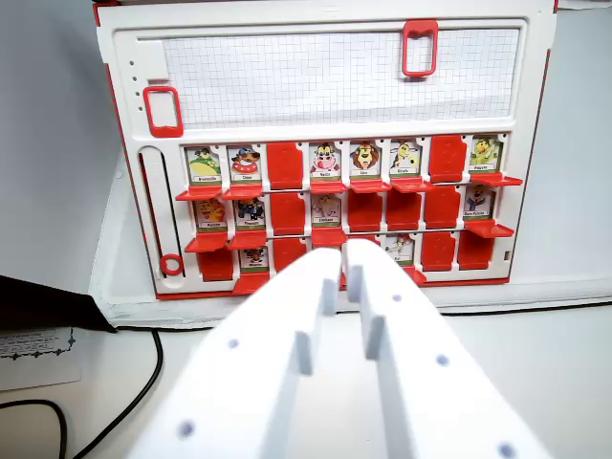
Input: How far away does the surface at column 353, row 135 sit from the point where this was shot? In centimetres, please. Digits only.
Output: 25.4
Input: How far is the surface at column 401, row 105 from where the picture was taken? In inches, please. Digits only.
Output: 9.8
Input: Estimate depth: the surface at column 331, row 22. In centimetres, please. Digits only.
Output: 22.6
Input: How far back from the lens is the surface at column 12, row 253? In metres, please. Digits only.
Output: 0.224
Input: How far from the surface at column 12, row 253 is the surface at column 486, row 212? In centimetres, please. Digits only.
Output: 36.0
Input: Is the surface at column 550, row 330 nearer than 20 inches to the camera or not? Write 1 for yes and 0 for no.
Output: 1
